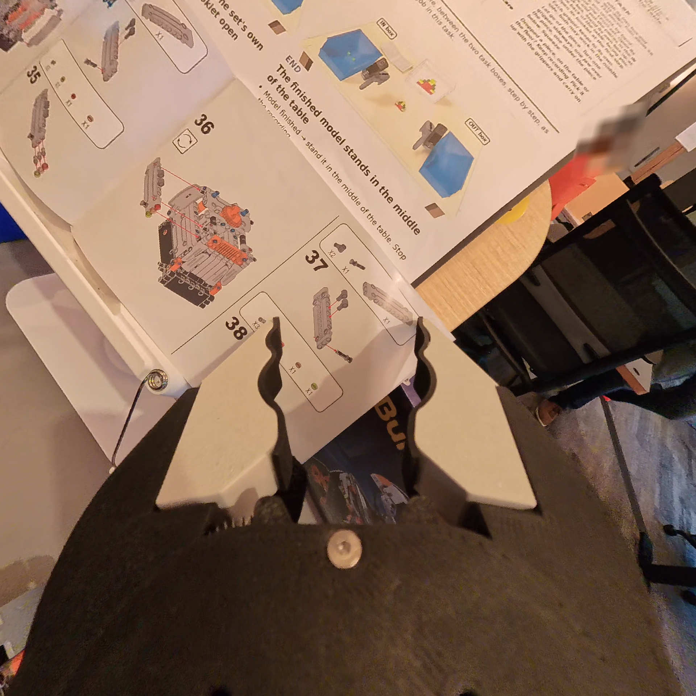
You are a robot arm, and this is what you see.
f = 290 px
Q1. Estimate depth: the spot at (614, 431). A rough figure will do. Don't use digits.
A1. Ninety-four inches.

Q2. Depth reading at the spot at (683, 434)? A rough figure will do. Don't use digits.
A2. One hundred twenty-four inches.

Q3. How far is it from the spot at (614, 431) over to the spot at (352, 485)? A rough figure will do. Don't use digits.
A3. One hundred twenty-two inches.

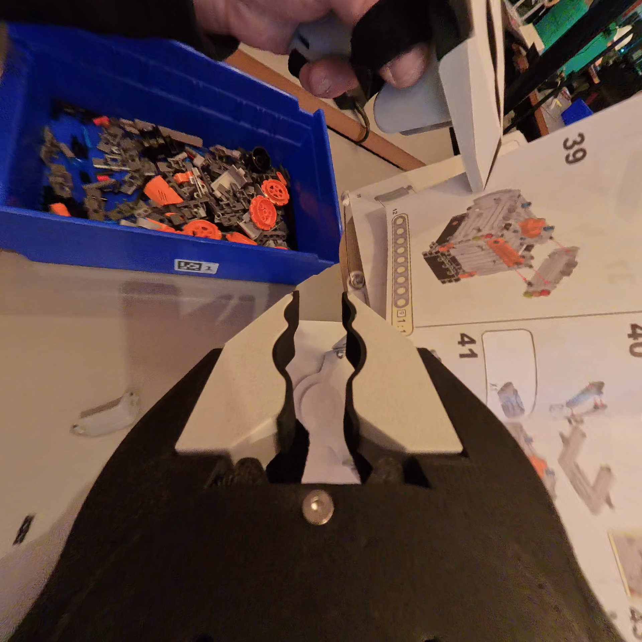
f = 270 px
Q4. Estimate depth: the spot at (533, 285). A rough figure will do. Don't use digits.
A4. Five inches.

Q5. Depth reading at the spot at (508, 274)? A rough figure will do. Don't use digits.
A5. Five inches.

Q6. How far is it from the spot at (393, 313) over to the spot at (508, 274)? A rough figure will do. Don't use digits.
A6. Two inches.

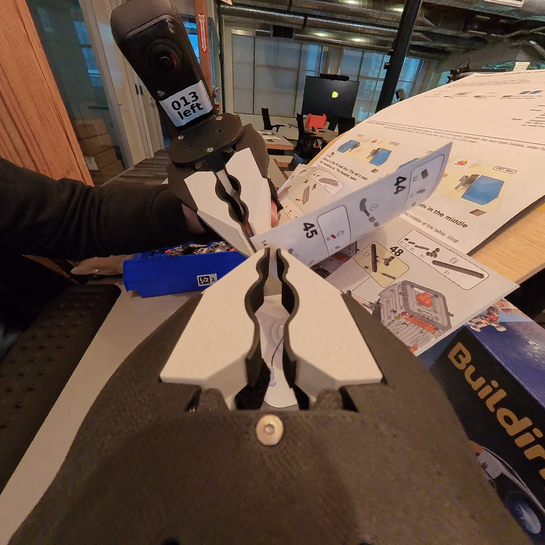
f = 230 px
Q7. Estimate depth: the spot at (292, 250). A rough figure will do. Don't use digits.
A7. Six inches.

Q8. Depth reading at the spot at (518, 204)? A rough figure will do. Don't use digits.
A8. Seven inches.

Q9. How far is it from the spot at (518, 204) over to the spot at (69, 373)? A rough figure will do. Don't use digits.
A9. Twenty-two inches.

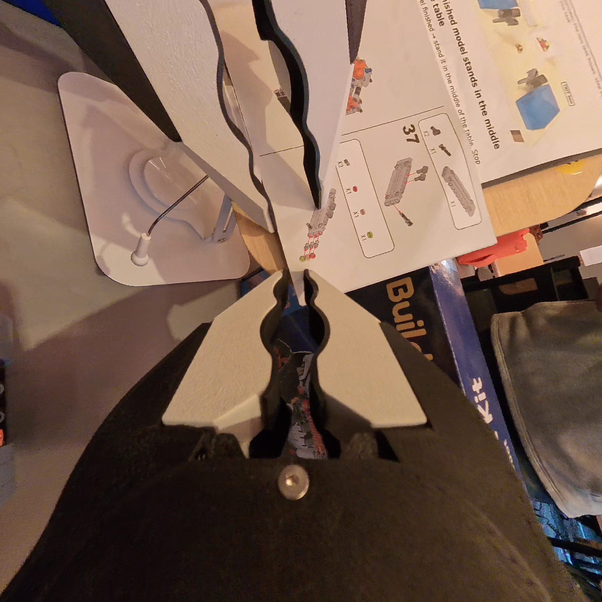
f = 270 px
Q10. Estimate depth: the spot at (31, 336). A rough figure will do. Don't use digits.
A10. Eight inches.

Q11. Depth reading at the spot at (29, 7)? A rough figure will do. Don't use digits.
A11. Nine inches.

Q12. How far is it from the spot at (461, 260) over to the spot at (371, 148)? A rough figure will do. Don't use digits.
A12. Fifty-eight inches.

